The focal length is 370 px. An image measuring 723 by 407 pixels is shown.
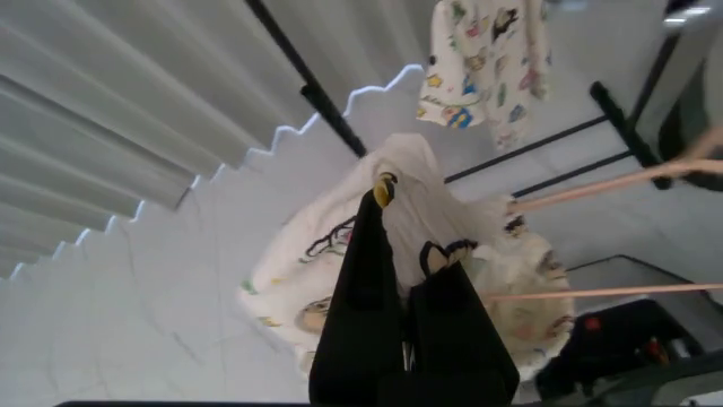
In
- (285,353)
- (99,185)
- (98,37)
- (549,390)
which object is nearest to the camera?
(549,390)

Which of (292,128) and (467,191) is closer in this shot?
(467,191)

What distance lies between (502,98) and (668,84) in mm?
800

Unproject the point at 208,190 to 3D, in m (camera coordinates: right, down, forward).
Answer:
(-0.704, -0.070, 1.690)

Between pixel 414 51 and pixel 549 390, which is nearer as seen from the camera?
pixel 549 390

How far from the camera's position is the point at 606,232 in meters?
1.054

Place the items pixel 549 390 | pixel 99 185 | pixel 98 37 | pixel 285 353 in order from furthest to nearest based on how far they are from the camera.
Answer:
pixel 99 185 > pixel 285 353 > pixel 98 37 > pixel 549 390

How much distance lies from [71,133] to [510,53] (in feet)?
4.883

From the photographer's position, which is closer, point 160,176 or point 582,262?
point 582,262

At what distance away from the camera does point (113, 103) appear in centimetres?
123.1

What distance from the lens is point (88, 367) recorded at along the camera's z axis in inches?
63.32

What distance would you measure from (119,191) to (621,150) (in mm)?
1906

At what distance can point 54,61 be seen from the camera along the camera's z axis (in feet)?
3.474

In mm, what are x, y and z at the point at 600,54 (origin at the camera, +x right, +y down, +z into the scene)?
(811, -511, 1228)

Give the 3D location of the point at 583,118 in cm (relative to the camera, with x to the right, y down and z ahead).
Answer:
(72.6, -28.6, 118.6)

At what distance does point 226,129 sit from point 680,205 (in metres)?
1.555

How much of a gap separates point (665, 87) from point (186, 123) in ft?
5.339

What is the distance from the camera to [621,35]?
1220 mm

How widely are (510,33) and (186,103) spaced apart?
1.140m

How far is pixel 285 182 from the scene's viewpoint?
5.073 feet

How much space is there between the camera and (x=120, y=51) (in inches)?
43.02

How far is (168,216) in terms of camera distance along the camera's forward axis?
5.671 ft

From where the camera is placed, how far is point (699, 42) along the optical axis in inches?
43.95
